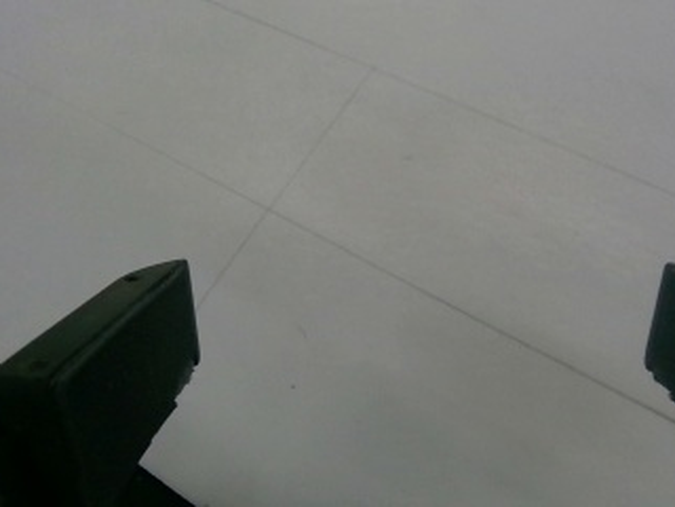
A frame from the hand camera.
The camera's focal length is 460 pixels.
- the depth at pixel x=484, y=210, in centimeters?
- It's roughly 20cm from the lens.
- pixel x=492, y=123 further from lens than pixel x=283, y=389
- Yes.
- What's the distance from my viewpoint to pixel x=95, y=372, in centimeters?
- Looks like 7cm.
